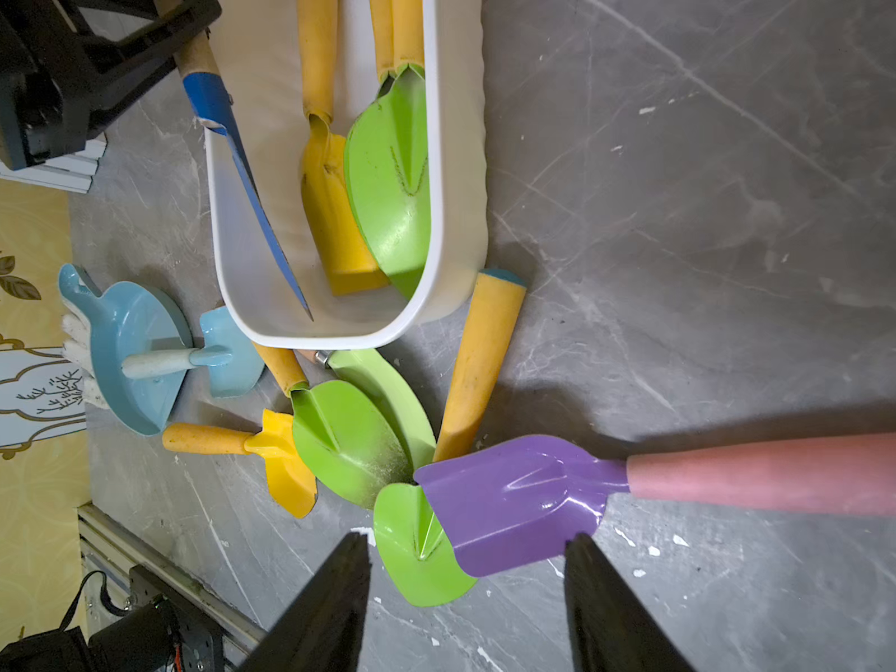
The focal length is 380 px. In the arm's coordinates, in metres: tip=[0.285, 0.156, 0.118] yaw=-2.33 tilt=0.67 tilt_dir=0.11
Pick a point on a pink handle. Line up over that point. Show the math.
Pink handle: at (820, 481)
Spot straight below the gripper: (567, 445)
Gap right in the image ≈ 0.086 m
Gap up in the image ≈ 0.003 m
Image right, in the arm's axes = (cos(yaw), sin(yaw)) = (cos(-2.33), sin(-2.33)) = (-0.688, -0.725)
Image up, in the arm's axes = (-sin(yaw), cos(yaw)) = (0.725, -0.688)
Move = gap right · image right + gap up · image up = 0.086 · (-0.688, -0.725) + 0.003 · (0.725, -0.688) = (-0.057, -0.064) m
Target = tip + move = (0.285, 0.156) + (-0.057, -0.064) = (0.228, 0.092) m
Distance to move = √((-0.057)² + (-0.064)²) = 0.086 m
Lined up already (within 0.02 m)? 0.086 ≥ 0.02, so no
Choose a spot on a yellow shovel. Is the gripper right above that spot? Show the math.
Yellow shovel: at (353, 274)
Spot straight below the gripper: (567, 445)
Gap right in the image ≈ -0.139 m
Gap up in the image ≈ 0.080 m
Image right, in the arm's axes = (cos(yaw), sin(yaw)) = (cos(-2.33), sin(-2.33)) = (-0.688, -0.725)
Image up, in the arm's axes = (-sin(yaw), cos(yaw)) = (0.725, -0.688)
Move = gap right · image right + gap up · image up = -0.139 · (-0.688, -0.725) + 0.080 · (0.725, -0.688) = (0.154, 0.046) m
Target = tip + move = (0.285, 0.156) + (0.154, 0.046) = (0.439, 0.202) m
Distance to move = √(0.154² + 0.046²) = 0.161 m
Lined up (within 0.02 m)? 0.161 ≥ 0.02, so no
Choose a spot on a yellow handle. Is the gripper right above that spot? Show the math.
Yellow handle: at (499, 288)
Spot straight below the gripper: (567, 445)
Gap right in the image ≈ -0.033 m
Gap up in the image ≈ 0.068 m
Image right, in the arm's axes = (cos(yaw), sin(yaw)) = (cos(-2.33), sin(-2.33)) = (-0.688, -0.725)
Image up, in the arm's axes = (-sin(yaw), cos(yaw)) = (0.725, -0.688)
Move = gap right · image right + gap up · image up = -0.033 · (-0.688, -0.725) + 0.068 · (0.725, -0.688) = (0.072, -0.023) m
Target = tip + move = (0.285, 0.156) + (0.072, -0.023) = (0.357, 0.133) m
Distance to move = √(0.072² + (-0.023)²) = 0.076 m
Lined up (within 0.02 m)? 0.076 ≥ 0.02, so no
